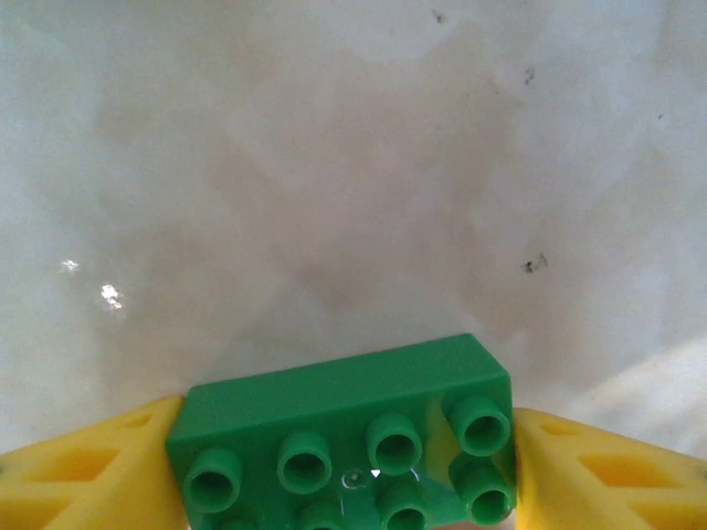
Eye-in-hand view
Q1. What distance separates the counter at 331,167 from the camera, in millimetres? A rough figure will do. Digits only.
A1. 85

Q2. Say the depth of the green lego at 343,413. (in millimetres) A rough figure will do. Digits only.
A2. 79

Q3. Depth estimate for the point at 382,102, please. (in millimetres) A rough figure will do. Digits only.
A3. 83

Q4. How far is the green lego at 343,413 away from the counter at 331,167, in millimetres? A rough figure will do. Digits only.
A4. 47

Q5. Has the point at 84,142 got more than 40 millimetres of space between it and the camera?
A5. yes

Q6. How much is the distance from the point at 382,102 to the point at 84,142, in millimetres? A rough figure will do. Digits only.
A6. 56

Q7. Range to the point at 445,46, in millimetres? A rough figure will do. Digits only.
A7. 82

